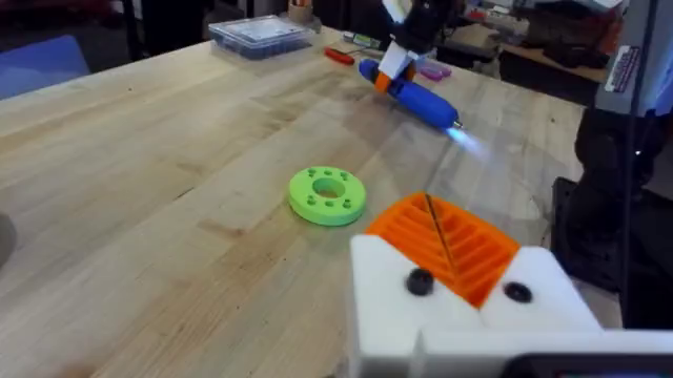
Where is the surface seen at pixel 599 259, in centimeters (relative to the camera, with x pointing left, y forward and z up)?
(-28.4, 40.8, -7.1)

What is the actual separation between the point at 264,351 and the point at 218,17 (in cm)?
254.6

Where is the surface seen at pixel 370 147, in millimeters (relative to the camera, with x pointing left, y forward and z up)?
(-54, 560, 66)

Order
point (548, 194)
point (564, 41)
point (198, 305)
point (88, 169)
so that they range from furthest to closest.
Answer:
point (564, 41), point (548, 194), point (88, 169), point (198, 305)

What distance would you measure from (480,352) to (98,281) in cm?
32.8

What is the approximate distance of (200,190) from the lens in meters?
0.42

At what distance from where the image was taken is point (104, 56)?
2.60 m

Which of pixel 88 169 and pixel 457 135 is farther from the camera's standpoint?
pixel 457 135

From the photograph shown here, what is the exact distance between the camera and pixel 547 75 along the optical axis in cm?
151.4

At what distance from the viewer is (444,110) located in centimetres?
63.2

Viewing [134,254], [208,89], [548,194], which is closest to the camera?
[134,254]

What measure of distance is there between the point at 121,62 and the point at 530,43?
96.95 inches

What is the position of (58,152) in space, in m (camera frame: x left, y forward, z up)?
(0.316, 0.439, 0.046)

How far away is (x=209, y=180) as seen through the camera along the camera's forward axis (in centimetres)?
44.2

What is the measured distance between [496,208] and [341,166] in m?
0.21

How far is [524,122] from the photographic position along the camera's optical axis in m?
0.73

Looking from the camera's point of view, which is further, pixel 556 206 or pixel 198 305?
pixel 556 206

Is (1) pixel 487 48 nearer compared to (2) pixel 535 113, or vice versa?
(2) pixel 535 113

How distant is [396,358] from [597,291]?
16.07 inches

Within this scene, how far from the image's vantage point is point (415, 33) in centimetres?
58.5

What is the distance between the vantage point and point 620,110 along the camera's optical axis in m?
0.36

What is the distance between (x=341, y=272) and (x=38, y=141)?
0.39 metres

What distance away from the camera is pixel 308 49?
855 millimetres
